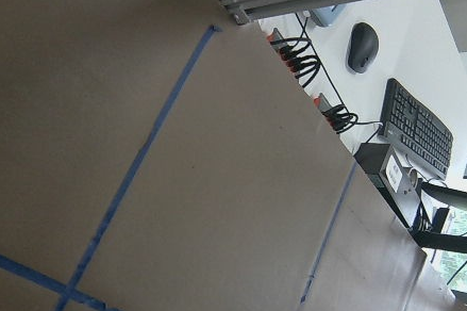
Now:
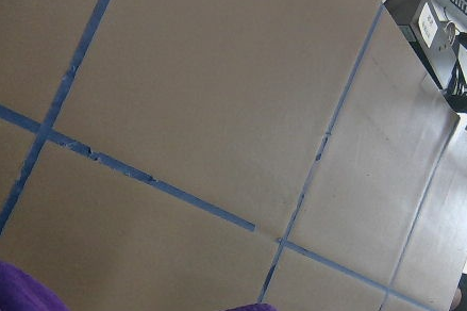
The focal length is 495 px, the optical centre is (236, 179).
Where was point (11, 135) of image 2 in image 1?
[39, 297]
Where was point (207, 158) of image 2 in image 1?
[206, 306]
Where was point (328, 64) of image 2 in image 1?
[311, 215]
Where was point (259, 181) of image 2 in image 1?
out of view
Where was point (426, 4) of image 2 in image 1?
[391, 156]
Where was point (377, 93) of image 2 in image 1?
[353, 237]
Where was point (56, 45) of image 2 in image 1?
[87, 216]
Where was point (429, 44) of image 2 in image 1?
[395, 189]
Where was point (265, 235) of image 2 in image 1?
out of view
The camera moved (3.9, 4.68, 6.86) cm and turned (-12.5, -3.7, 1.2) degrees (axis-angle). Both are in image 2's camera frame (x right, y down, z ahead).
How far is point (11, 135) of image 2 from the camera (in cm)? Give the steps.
Match in image 1: (39, 297)
Lens distortion: small
Without the rotation = (39, 297) rotated by (12.5, 3.7, -1.2) degrees = (81, 189)
Shift in x = 81 - 11 = 70 px
Pixels from centre = 81 - 236 = -155 px
Depth = (focal length * move right - pixels from centre * move ahead) / shift = (495 * 3.9 - (-155) * 6.86) / 70 = (1930.5 - (-1063.3)) / 70 = 2993.8 / 70 = 42.8 cm
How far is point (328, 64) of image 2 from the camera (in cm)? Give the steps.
Match in image 1: (311, 215)
Lens distortion: small
Without the rotation = (311, 215) rotated by (12.5, 3.7, -1.2) degrees = (345, 104)
Shift in y = 104 - 64 = 40 px
Pixels from centre = 104 - 179 = -75 px
Depth = (focal length * move down - pixels from centre * move ahead) / shift = (495 * 4.68 - (-75) * 6.86) / 40 = (2316.6 - (-514.5)) / 40 = 2831.1 / 40 = 70.8 cm
